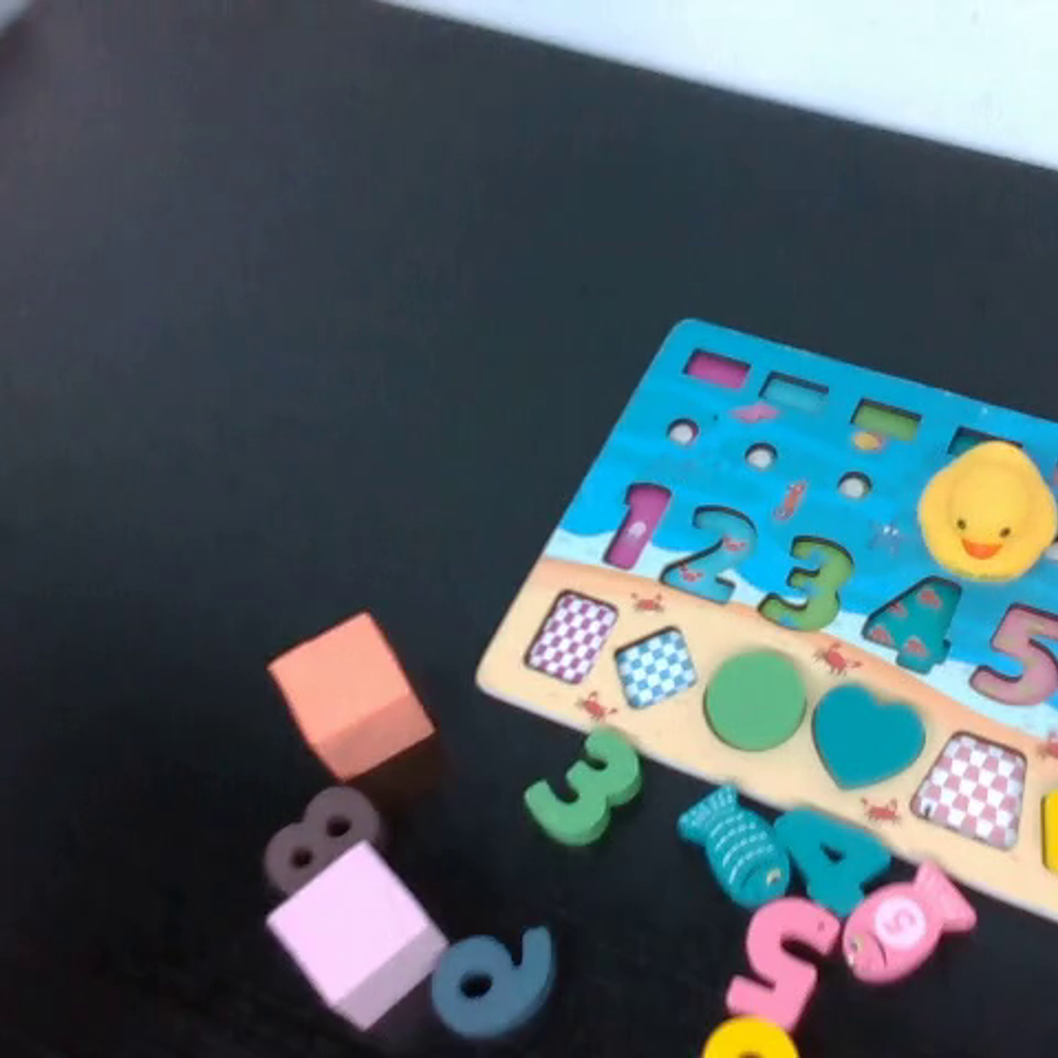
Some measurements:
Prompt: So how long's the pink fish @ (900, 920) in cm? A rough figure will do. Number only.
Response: 4

